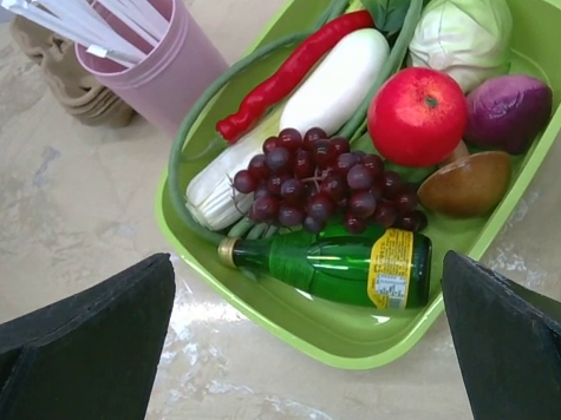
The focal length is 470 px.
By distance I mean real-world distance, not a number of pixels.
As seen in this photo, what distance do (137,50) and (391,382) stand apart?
15.24 inches

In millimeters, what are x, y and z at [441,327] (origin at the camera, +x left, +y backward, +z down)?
(-138, -389, 101)

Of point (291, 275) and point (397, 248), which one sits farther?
point (291, 275)

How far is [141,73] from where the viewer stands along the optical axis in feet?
1.315

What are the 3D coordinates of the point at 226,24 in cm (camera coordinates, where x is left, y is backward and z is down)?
(6.8, -58.7, -23.4)

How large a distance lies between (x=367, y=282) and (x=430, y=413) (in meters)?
0.123

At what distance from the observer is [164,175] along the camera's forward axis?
44.1 cm

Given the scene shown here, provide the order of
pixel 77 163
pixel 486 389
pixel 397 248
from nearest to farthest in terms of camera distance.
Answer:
pixel 486 389, pixel 397 248, pixel 77 163

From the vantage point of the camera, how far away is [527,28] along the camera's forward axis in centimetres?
39.3

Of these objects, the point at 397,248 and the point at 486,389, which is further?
the point at 397,248

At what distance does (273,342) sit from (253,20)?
385 millimetres

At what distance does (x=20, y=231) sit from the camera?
0.592 m

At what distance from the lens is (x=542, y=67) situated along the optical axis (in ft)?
1.330

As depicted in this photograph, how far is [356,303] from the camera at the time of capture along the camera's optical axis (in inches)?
15.00

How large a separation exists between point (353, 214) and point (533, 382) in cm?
27.2

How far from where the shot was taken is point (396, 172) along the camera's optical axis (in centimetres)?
38.2

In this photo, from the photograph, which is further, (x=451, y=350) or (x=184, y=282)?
(x=184, y=282)

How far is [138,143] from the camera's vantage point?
0.573m

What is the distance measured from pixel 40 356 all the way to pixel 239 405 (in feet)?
1.258

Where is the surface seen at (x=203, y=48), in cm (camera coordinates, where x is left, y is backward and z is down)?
(7.2, -43.9, -15.1)

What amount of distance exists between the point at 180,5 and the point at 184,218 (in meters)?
0.188

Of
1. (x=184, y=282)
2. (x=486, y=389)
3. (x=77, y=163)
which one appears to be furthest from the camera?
(x=77, y=163)

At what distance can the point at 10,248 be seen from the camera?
589 millimetres
